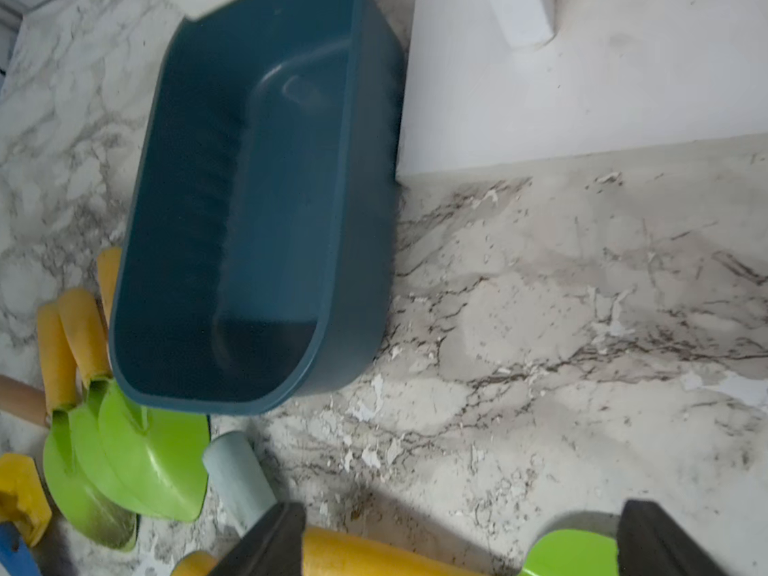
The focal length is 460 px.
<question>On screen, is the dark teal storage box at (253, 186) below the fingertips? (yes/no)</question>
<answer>No</answer>
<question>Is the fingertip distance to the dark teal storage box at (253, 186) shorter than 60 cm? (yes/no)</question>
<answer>Yes</answer>
